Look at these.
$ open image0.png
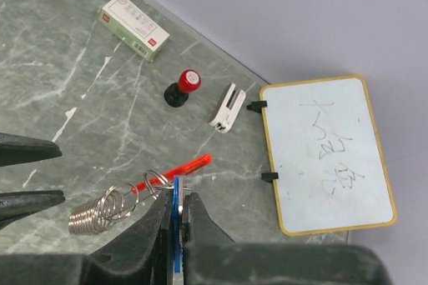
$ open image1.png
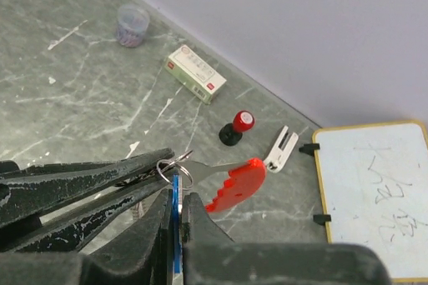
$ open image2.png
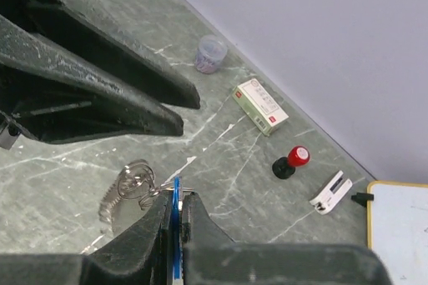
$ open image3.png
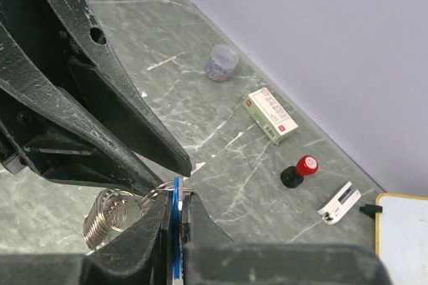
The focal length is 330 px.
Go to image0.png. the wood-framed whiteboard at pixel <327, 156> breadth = 8.5 in.
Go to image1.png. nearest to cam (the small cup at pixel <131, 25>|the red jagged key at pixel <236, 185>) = The red jagged key.
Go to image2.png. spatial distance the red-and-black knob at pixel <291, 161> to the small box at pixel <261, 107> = 5.2 in.
